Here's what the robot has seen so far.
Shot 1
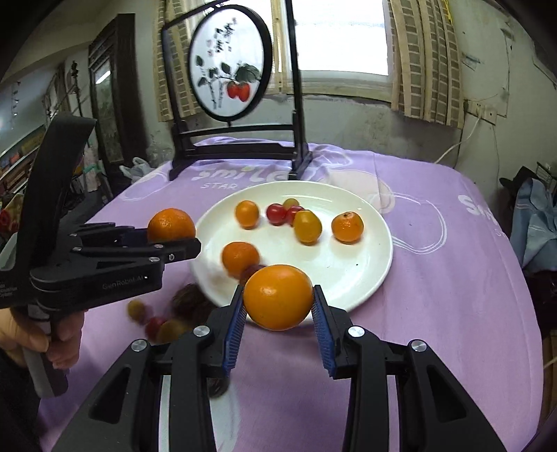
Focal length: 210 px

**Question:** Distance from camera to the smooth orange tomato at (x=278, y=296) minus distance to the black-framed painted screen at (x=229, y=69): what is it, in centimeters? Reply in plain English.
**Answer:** Roughly -24.0 centimetres.

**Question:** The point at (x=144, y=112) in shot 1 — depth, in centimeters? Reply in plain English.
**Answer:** It's about 116.6 centimetres away.

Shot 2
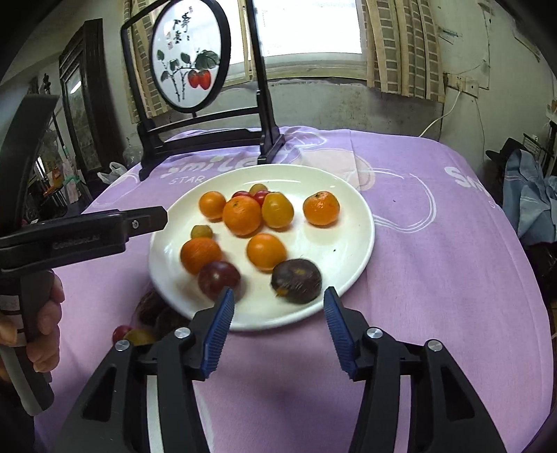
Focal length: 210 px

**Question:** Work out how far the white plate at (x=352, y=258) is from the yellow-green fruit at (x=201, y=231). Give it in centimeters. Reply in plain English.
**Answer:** Just about 16.5 centimetres.

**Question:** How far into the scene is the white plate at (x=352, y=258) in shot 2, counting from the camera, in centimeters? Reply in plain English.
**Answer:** 19.7 centimetres from the camera.

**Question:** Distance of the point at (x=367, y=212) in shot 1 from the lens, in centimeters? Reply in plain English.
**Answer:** Its depth is about 28.9 centimetres.

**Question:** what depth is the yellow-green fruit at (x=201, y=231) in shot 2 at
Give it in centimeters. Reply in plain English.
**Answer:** Approximately 23.3 centimetres.

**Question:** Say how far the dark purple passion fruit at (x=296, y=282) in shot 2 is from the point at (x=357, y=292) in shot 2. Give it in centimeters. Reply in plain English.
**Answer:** I get 6.5 centimetres.

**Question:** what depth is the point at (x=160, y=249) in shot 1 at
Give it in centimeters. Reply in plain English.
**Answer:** Roughly 12.9 centimetres.

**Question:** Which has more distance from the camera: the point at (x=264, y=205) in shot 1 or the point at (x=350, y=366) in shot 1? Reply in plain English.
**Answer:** The point at (x=264, y=205) in shot 1, it's more distant.

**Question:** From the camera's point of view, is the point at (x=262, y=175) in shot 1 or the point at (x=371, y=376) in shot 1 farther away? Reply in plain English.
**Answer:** That would be the point at (x=262, y=175) in shot 1.

